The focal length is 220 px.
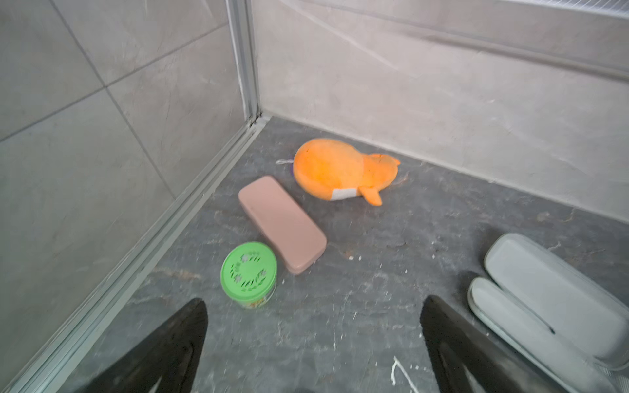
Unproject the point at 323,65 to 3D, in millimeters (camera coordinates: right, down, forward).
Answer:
(21, -241, 460)

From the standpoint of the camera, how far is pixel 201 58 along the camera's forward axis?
15.85 inches

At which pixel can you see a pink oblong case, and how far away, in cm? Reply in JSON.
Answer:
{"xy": [281, 223], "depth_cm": 34.1}

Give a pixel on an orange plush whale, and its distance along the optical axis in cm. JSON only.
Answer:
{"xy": [341, 170], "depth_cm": 35.6}

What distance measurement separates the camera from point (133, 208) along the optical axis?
0.35 meters

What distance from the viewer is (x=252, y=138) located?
0.52 m

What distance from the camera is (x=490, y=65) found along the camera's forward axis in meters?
0.36

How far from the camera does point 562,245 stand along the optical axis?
0.40 m

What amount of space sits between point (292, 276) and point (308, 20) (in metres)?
0.43

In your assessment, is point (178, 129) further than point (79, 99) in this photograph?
Yes

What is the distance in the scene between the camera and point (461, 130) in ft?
1.46

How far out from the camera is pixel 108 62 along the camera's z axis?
269mm

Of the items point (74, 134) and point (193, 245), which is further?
point (193, 245)

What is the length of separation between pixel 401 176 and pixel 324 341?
32.7 cm

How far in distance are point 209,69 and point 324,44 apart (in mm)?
229

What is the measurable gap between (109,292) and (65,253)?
71 mm

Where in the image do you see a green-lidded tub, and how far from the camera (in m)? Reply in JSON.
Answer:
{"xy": [248, 272], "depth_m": 0.273}

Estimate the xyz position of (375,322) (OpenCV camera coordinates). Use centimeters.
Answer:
(8.4, 17.0, 29.6)

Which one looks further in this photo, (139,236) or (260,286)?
(139,236)

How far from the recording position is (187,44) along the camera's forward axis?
1.201ft
